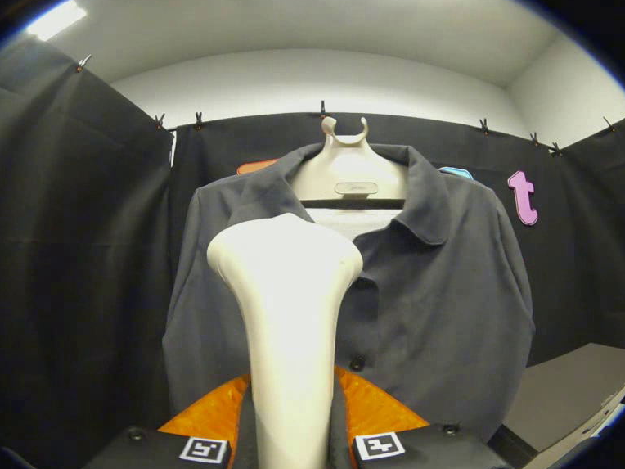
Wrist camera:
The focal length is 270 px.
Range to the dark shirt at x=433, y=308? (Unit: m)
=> 0.264 meters
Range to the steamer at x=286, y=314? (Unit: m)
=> 0.114 meters
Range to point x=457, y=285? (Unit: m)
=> 0.272 meters
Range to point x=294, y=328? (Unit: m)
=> 0.111 meters
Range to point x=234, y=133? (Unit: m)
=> 1.203 meters
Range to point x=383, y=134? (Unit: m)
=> 1.138 meters
